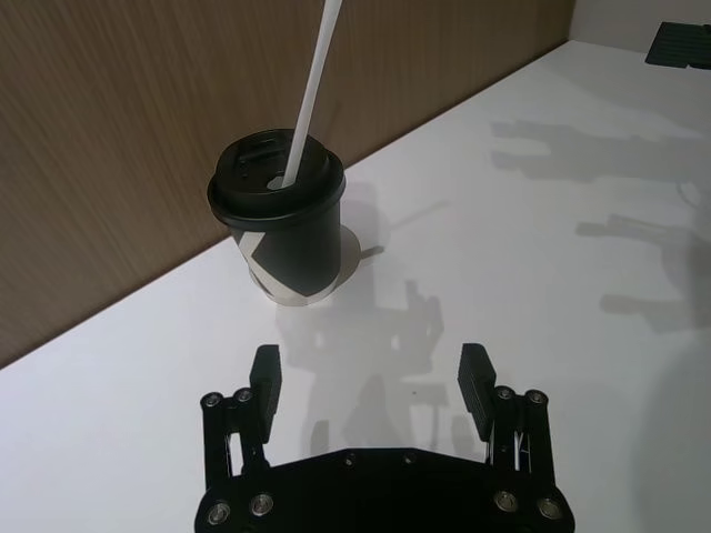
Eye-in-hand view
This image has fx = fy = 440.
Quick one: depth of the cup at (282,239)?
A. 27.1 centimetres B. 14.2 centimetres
A
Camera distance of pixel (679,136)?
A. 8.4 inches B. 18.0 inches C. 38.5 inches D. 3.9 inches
B
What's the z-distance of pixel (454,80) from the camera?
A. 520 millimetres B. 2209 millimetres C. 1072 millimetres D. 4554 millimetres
A
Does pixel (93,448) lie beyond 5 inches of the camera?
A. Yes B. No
A
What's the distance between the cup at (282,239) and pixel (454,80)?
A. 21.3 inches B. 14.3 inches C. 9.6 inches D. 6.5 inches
B
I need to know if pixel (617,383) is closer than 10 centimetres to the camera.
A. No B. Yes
A
